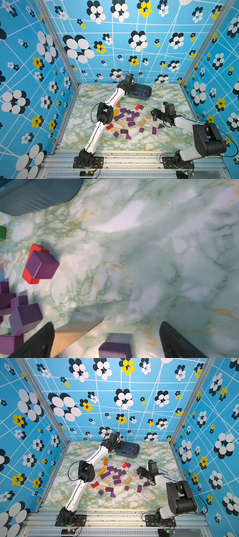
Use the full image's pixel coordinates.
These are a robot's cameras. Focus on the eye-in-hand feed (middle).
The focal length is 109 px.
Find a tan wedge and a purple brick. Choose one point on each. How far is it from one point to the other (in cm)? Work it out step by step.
Tan wedge: at (74, 332), depth ≈ 11.2 cm
Purple brick: at (115, 352), depth ≈ 10.5 cm
Offset across the image ≈ 4.4 cm
Depth offset = 11.2 - 10.5 = 0.7 cm
Distance = √(offset across the image² + depth offset²) = √(4.4² + 0.7²) = 4.5 cm
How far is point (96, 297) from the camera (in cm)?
13.8
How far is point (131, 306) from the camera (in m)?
0.12
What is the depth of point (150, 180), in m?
0.12
